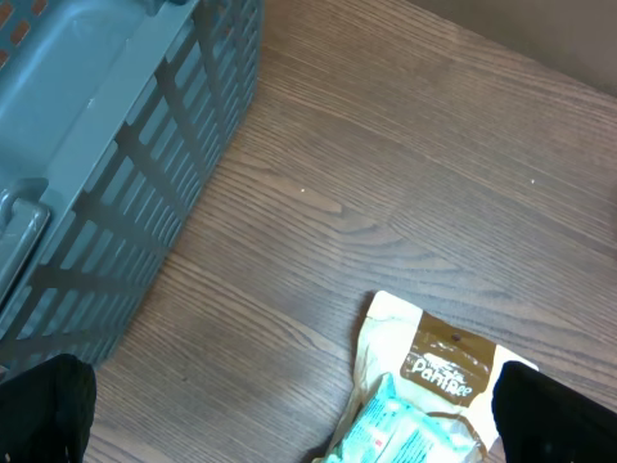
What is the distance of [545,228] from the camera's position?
433 millimetres

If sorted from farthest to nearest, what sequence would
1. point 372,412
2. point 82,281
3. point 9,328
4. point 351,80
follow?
point 351,80 > point 372,412 > point 82,281 > point 9,328

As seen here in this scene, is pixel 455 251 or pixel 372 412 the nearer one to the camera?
pixel 372 412

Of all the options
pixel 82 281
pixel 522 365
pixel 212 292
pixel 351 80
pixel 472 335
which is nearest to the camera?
pixel 522 365

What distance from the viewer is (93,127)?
0.548 ft

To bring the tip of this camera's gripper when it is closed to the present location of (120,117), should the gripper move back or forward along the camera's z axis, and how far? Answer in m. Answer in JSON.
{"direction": "forward", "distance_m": 0.075}

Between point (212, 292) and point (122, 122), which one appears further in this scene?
point (212, 292)

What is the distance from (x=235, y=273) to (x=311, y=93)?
0.21 m

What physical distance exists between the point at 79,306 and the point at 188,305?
0.555 feet

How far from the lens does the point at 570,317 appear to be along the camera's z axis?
1.364 feet

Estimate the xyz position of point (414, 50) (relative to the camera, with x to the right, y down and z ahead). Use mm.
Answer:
(117, -201, 468)

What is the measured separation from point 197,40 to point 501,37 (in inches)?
15.73

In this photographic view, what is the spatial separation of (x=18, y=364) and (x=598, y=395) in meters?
0.47

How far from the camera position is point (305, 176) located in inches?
16.95

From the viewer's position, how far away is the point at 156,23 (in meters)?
0.18

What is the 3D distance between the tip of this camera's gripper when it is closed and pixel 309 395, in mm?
314

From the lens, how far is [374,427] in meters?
0.34

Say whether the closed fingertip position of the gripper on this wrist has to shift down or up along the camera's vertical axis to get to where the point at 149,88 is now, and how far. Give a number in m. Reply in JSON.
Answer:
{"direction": "up", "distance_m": 0.098}

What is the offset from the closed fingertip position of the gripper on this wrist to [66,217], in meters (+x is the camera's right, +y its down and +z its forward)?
(-0.092, -0.039, 0.067)

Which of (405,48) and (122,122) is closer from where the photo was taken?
(122,122)

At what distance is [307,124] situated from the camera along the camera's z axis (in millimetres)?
443

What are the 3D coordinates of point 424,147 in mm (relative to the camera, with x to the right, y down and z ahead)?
(122, -88, 445)

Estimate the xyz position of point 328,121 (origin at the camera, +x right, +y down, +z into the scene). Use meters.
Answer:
(0.021, -0.117, 0.445)

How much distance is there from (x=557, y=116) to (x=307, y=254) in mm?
310

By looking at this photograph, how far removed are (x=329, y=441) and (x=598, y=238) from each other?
1.099 ft

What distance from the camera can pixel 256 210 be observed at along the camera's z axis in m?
0.42

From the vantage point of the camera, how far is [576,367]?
40.6 cm
